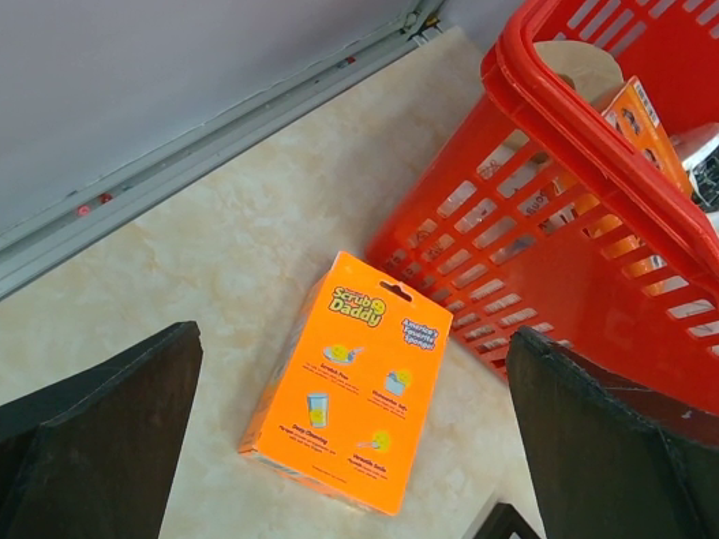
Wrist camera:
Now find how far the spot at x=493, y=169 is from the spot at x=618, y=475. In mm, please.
222 millimetres
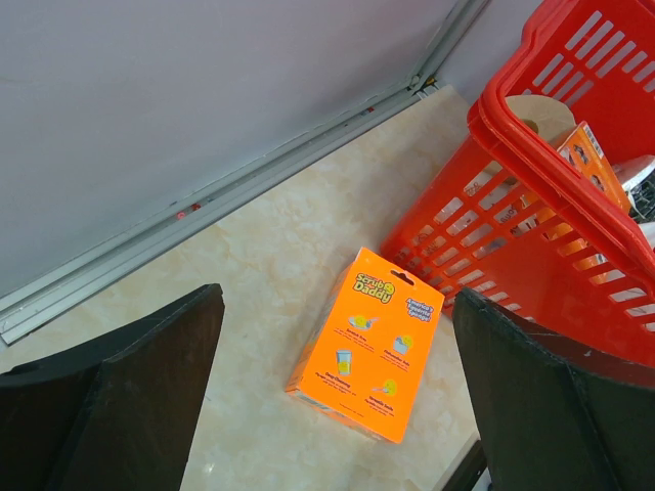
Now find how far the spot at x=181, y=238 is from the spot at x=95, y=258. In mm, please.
81 millimetres
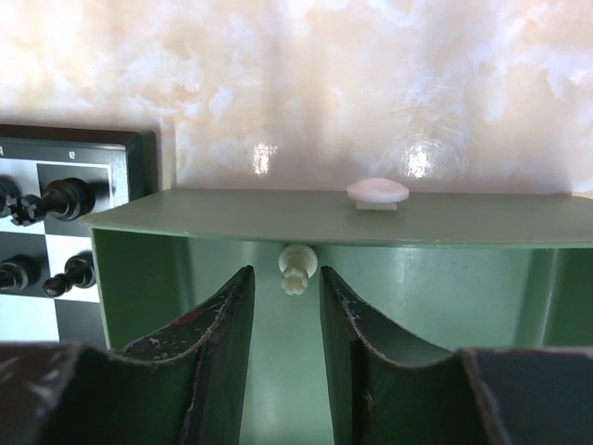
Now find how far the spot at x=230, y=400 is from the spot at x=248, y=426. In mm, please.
132 millimetres
